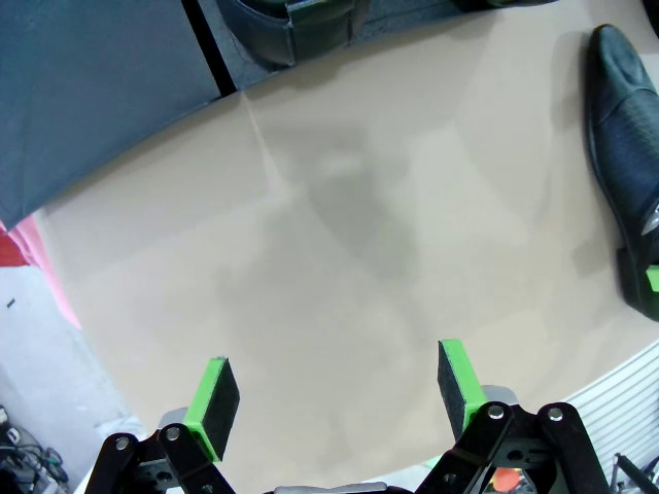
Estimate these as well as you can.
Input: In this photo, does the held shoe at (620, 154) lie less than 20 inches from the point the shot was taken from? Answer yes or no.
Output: Yes.
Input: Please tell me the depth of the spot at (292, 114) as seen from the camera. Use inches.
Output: 10.3
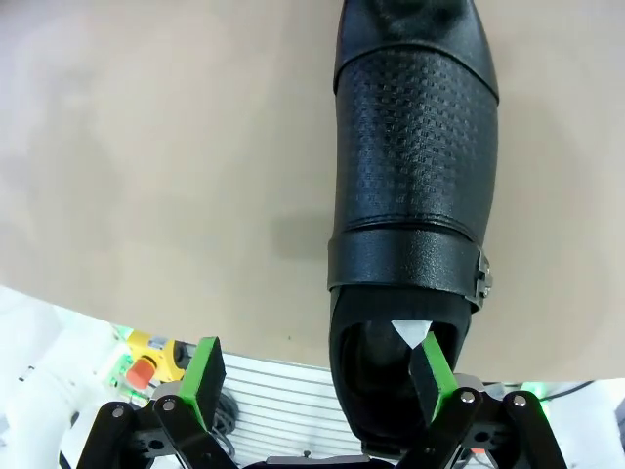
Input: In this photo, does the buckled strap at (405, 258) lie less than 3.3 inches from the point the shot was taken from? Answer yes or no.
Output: No.
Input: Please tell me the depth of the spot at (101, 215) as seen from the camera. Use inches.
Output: 10.4
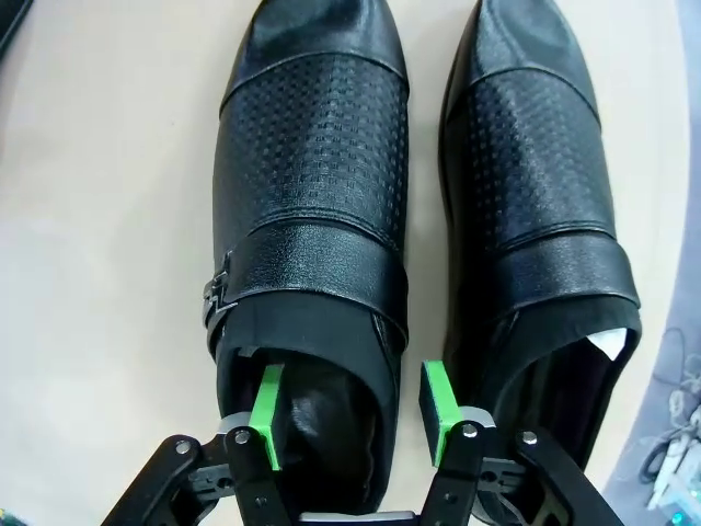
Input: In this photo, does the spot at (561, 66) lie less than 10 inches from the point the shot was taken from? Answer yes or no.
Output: Yes.
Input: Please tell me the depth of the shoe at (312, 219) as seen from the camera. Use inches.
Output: 4.9
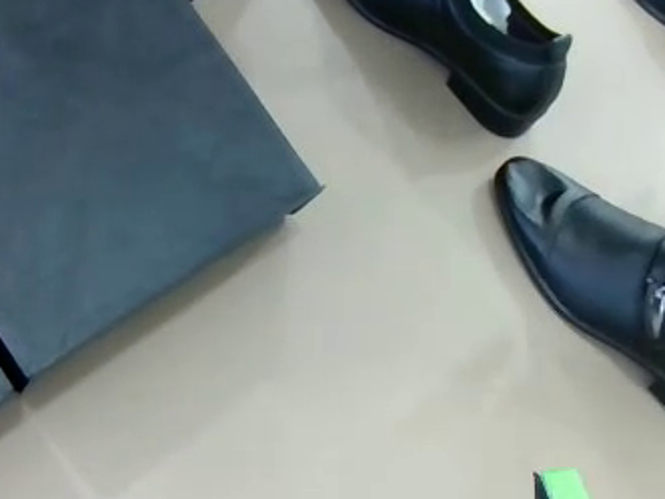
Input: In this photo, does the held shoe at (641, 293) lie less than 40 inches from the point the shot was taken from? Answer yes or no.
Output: Yes.
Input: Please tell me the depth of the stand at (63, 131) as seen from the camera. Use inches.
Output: 15.6
